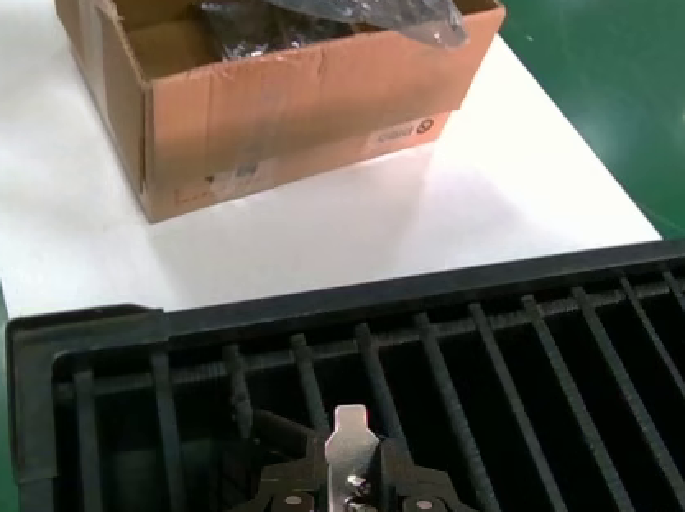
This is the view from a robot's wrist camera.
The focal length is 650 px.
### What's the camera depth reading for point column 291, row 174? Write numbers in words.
twenty-three inches

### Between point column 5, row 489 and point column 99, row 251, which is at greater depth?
point column 5, row 489

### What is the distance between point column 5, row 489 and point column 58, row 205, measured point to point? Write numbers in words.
twenty-eight inches

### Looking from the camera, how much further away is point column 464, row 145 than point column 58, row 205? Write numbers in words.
six inches

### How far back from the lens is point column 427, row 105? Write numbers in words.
twenty-three inches

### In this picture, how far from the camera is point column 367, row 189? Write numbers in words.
twenty-four inches

